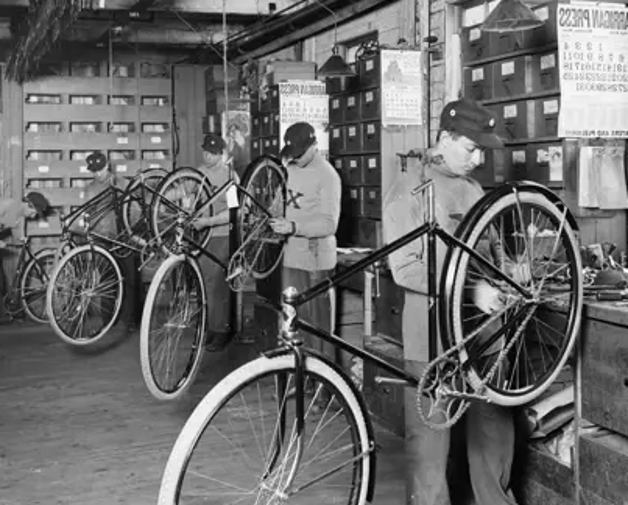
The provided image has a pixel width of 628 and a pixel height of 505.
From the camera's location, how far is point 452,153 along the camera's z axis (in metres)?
3.18

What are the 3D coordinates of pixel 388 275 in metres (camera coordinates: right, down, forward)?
(0.43, 0.13, 5.00)

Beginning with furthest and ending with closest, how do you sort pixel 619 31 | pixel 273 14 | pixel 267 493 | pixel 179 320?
pixel 273 14
pixel 179 320
pixel 619 31
pixel 267 493

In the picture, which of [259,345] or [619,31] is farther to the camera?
[259,345]

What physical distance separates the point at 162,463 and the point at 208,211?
8.56 feet

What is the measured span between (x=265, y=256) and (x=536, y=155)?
2.06m

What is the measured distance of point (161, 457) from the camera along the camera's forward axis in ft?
14.3

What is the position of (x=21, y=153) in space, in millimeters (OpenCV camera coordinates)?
(-3256, -1100, 9396)

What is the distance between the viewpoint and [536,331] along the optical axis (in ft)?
11.7

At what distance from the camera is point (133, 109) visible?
995 cm

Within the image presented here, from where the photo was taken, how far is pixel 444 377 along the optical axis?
2.90 meters

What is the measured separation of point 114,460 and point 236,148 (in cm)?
445

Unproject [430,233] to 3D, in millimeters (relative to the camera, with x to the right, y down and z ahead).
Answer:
(386, -65, 2857)

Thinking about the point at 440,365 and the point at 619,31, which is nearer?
the point at 440,365

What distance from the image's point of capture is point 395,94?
581 centimetres

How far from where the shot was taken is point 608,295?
3.29 meters

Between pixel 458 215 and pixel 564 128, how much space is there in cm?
127

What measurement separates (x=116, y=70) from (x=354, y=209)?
493 cm

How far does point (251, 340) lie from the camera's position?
718cm

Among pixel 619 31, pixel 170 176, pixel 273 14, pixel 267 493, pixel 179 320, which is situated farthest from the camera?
pixel 273 14

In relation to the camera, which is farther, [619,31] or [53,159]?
[53,159]

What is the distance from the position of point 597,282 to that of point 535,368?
0.59 meters

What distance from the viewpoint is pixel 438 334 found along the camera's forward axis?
2896 millimetres
